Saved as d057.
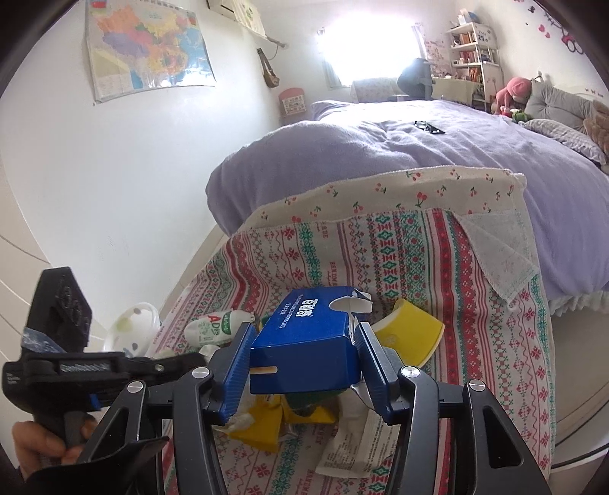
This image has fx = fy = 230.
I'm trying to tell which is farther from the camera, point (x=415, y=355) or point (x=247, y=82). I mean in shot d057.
Point (x=247, y=82).
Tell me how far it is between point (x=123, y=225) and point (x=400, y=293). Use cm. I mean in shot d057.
87.1 cm.
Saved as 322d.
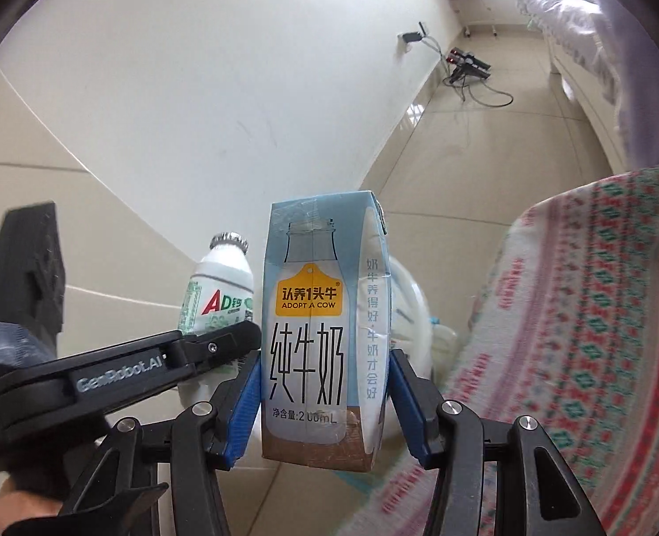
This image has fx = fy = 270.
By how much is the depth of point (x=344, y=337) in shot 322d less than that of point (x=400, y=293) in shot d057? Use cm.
16.3 cm.
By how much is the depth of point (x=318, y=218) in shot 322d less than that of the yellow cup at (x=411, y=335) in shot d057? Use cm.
9.6 cm.
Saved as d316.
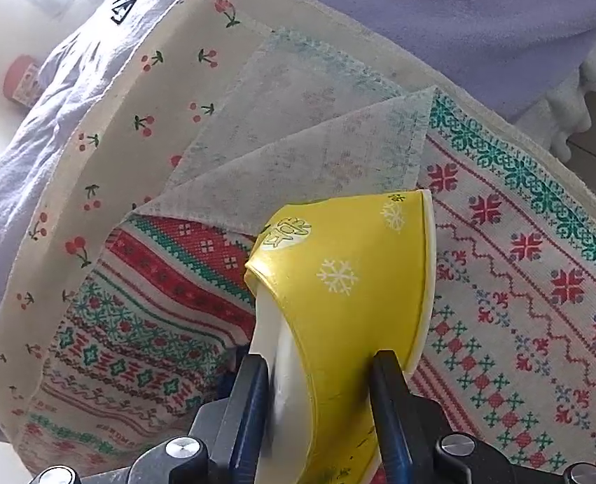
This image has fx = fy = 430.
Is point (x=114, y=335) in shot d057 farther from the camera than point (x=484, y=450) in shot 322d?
Yes.
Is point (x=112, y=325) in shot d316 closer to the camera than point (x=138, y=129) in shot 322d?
Yes.
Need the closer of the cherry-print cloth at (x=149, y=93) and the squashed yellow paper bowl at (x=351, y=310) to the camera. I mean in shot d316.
The squashed yellow paper bowl.
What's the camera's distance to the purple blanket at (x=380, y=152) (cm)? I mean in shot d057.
27.7 cm.
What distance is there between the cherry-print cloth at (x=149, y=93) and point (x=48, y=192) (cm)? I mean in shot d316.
7.9 cm.
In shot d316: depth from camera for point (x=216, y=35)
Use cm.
20.7 cm.
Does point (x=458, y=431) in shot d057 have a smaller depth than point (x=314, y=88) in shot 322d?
Yes.
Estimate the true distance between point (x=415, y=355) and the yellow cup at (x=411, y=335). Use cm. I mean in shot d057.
2.3 cm.
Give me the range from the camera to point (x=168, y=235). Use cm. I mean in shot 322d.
35.9 cm.
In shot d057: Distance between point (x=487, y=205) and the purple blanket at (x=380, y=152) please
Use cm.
15.8 cm.
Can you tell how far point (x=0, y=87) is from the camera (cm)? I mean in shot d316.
234.5 cm.
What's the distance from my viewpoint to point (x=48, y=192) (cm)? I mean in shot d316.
21.1 cm.
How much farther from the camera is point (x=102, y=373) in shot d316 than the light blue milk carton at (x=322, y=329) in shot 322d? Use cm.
13.7 cm.
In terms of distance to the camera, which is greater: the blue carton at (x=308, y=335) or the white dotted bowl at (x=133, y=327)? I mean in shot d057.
The white dotted bowl.
